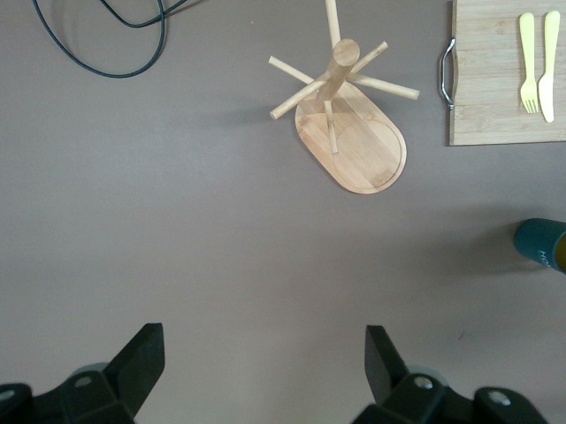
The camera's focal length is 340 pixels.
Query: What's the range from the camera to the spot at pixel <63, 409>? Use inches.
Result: 3.7
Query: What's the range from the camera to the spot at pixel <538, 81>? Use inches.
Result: 22.3
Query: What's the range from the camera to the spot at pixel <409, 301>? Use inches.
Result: 25.4
